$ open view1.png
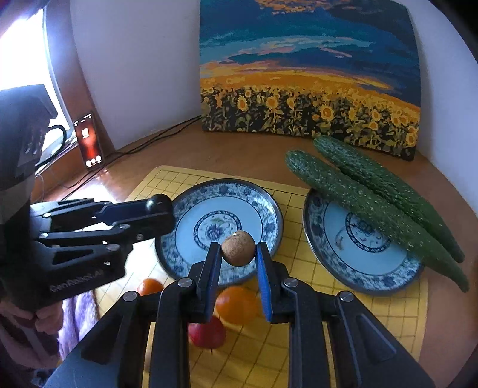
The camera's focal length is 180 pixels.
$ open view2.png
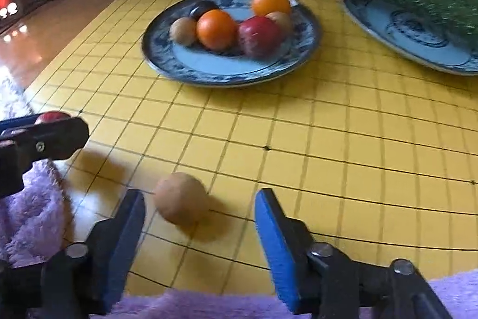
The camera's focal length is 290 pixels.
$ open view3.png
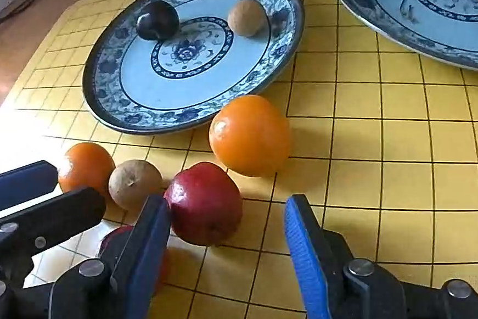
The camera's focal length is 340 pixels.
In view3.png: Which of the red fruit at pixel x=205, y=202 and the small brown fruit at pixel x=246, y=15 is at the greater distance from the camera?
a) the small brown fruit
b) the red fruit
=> a
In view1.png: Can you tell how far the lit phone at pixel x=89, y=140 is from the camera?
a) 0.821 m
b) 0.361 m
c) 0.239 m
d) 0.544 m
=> b
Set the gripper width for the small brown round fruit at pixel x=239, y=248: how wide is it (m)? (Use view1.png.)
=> 0.022 m
